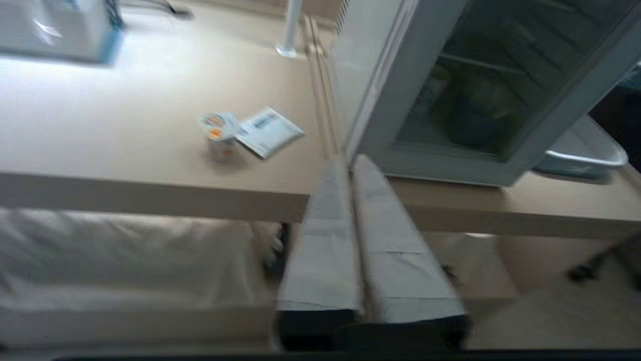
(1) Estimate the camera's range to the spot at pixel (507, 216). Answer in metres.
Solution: The depth is 0.682 m.
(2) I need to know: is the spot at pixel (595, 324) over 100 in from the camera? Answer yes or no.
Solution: no
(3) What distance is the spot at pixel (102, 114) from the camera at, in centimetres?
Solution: Estimated at 57.2 cm.
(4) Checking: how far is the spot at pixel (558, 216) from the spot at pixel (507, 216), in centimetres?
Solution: 12.6 cm or so.
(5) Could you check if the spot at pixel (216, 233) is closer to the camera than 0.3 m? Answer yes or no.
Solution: no
